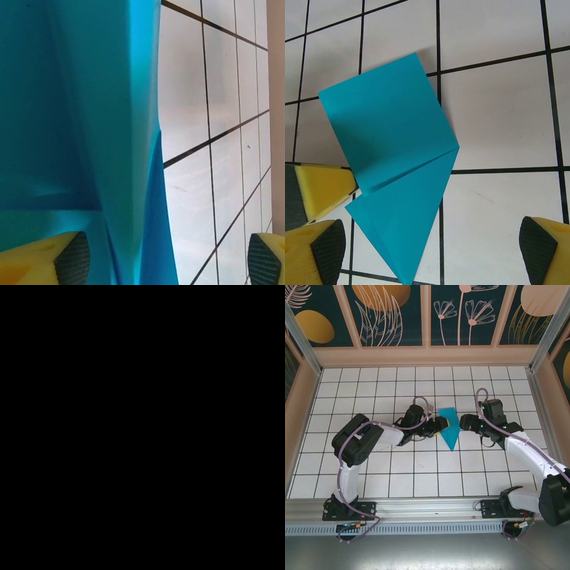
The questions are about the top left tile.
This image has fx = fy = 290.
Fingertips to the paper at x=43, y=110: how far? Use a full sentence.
The paper at x=43, y=110 is located 6.3 cm from the end effector's fingertips.
